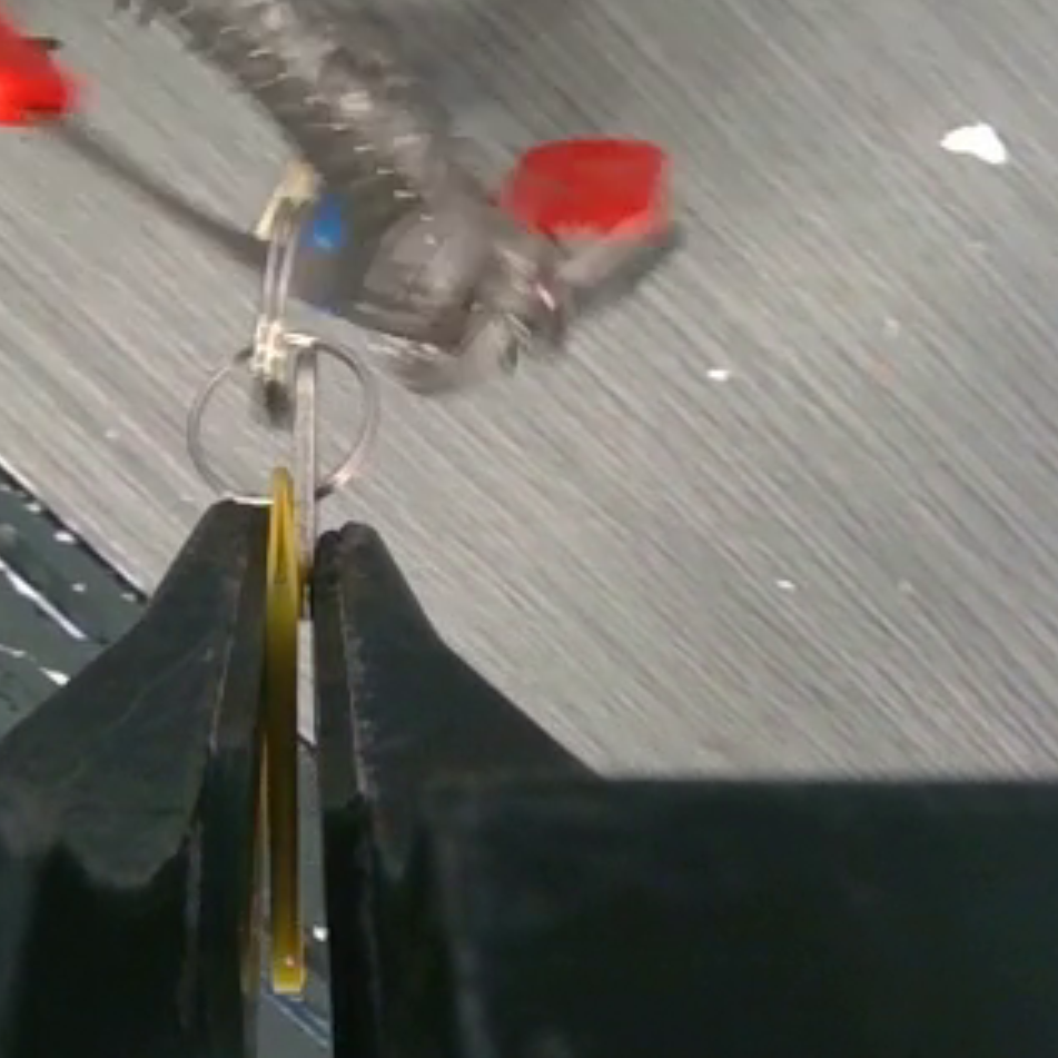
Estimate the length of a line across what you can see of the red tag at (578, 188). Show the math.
True size ≈ 3.0 cm
Edges: (505, 188), (665, 188)
Apparent size = 665 - 505 = 160 px
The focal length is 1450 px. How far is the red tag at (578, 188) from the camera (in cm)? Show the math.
Distance from the camera = focal length * true size / apparent size = 1450 * 3.0 / 160 = 27.2 cm
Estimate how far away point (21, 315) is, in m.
0.31
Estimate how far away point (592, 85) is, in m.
0.27
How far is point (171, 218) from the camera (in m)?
0.29
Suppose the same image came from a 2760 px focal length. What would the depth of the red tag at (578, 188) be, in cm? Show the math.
Distance from the camera = focal length * true size / apparent size = 2760 * 3.0 / 160 = 51.8 cm
